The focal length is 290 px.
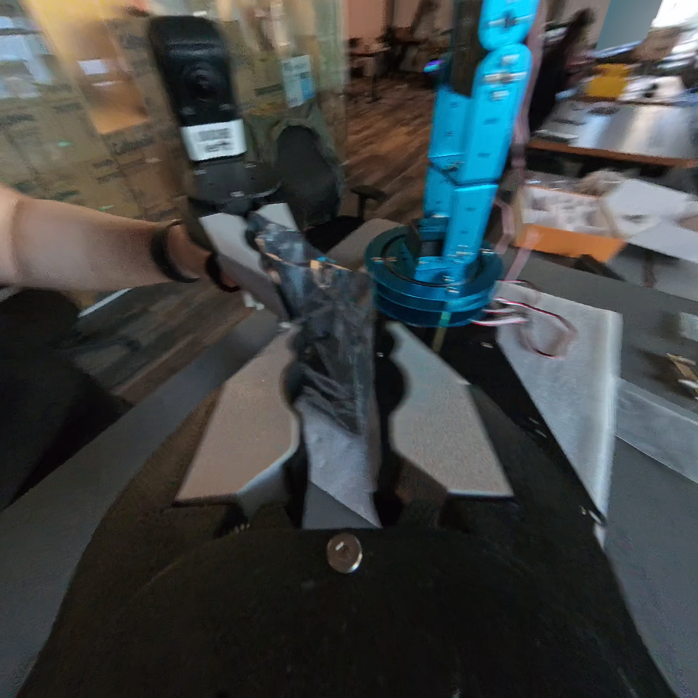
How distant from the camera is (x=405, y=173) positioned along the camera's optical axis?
3.455 metres

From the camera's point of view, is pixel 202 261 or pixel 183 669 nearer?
pixel 183 669

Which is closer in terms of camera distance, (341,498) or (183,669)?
(183,669)

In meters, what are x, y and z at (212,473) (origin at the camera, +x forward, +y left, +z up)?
(0.067, 0.032, -0.029)

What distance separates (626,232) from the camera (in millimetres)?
954

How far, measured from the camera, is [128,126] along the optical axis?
5.873ft

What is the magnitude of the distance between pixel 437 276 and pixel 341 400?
132 mm

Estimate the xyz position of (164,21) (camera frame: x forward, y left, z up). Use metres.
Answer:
(0.161, 0.102, 0.180)

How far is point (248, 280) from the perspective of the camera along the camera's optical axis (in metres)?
0.190

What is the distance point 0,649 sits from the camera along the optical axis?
16.2 centimetres

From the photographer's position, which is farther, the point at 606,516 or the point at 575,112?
the point at 575,112

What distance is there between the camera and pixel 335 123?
3243 mm

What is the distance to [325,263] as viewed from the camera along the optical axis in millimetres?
143

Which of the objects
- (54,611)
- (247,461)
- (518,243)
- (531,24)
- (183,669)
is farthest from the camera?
(518,243)

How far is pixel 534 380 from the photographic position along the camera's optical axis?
0.262 meters

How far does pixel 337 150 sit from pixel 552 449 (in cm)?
400.5

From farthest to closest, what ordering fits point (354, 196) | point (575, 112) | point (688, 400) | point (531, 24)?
point (354, 196) > point (575, 112) > point (688, 400) > point (531, 24)

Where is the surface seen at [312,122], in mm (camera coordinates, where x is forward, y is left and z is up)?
(1469, 185, 1136)

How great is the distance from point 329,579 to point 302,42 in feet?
12.239

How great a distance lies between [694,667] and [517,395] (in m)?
0.161

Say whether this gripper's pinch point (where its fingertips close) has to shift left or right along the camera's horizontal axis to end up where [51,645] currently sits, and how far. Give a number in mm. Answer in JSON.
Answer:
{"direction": "left", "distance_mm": 43}

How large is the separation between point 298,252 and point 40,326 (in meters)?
1.657

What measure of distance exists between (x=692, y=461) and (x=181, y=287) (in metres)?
2.493

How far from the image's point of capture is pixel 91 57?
1.571 metres

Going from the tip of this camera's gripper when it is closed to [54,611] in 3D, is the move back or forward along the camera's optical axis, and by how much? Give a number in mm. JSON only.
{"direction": "forward", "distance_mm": 19}

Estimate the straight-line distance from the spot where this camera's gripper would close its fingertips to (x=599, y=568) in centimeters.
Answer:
12.3

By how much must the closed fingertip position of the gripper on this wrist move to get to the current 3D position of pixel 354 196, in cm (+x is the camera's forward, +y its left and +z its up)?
(284.9, -5.9, 155.4)
